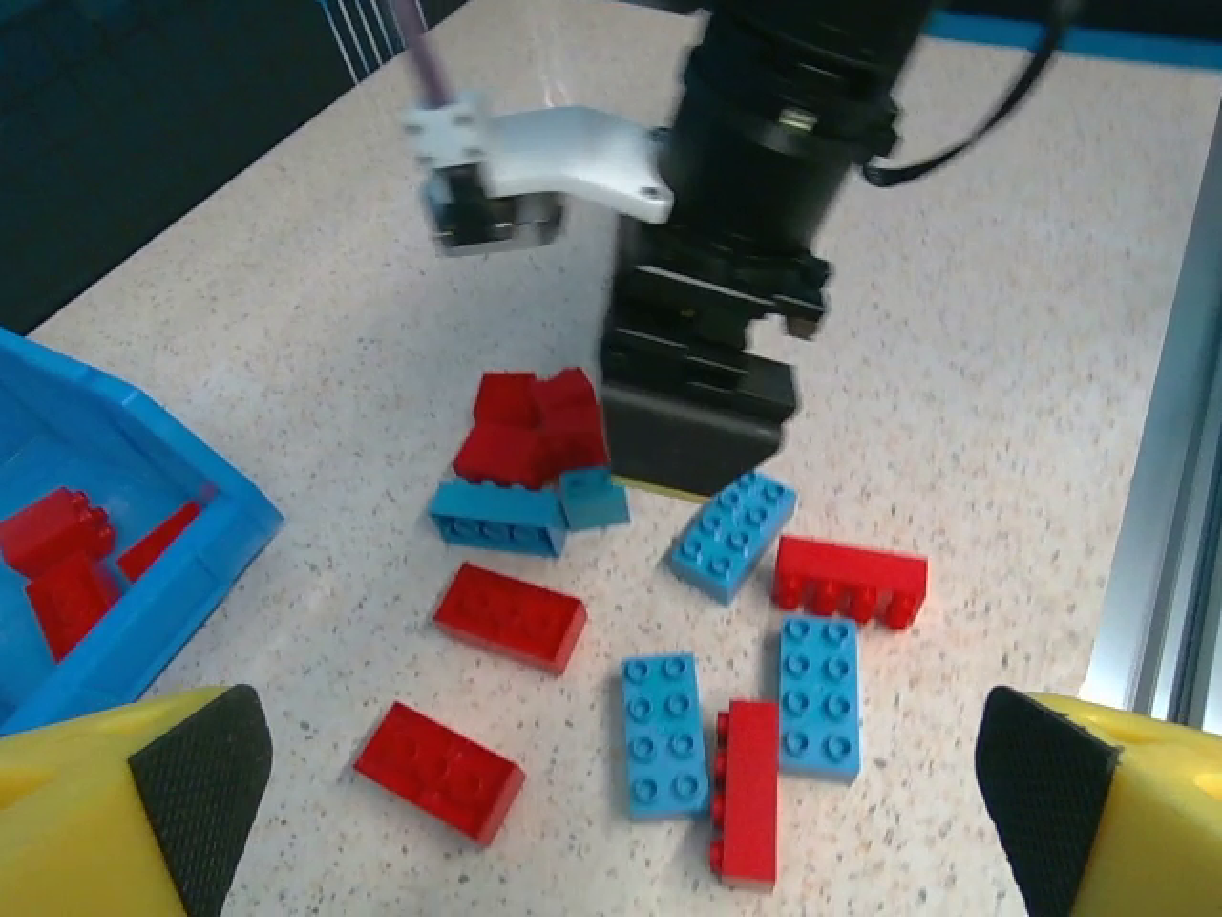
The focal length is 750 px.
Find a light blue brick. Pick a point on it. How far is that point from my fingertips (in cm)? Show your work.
Where the fingertips would meet: at (621, 730), depth ≈ 9.3 cm
Light blue brick: at (821, 705), depth ≈ 30.1 cm
Ahead = object depth - fingertip depth = 30.1 - 9.3 = 20.8 cm
Right of the fingertips ≈ 8.4 cm
Down from the fingertips ≈ 6.7 cm
Distance = sqrt(ahead^2 + right^2 + down^2) = sqrt(20.8^2 + 8.4^2 + 6.7^2) = 23.4 cm
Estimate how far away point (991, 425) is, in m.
0.394
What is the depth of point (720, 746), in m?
0.295
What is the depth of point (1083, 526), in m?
0.354
